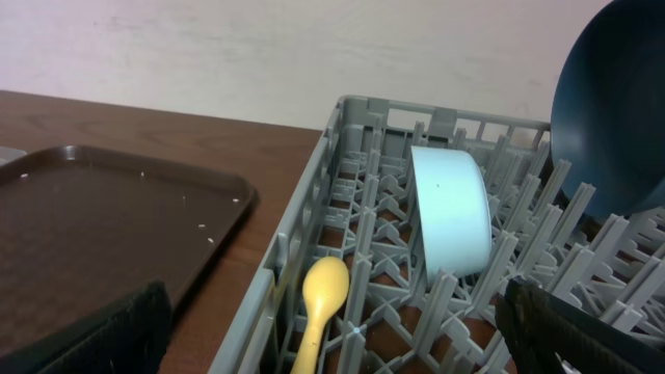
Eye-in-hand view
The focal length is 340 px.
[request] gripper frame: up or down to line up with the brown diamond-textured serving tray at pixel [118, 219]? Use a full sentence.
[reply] In the tool frame, pointing straight at the brown diamond-textured serving tray at pixel [118, 219] requires the gripper to move down.
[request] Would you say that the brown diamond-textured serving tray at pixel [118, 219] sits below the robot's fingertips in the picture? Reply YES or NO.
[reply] NO.
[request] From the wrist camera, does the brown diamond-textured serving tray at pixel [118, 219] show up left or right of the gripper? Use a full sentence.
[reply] Horizontally, the brown diamond-textured serving tray at pixel [118, 219] is offset from the gripper to the left.
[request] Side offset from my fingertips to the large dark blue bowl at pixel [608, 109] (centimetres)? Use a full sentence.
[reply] The lateral offset of the large dark blue bowl at pixel [608, 109] from the gripper fingertips is 29.6 cm to the right.
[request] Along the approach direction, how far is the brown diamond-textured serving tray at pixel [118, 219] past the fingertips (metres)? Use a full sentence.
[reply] The approach depth from the fingertips to the brown diamond-textured serving tray at pixel [118, 219] is about 0.234 m.
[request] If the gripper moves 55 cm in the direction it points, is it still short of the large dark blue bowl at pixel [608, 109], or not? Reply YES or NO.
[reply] NO
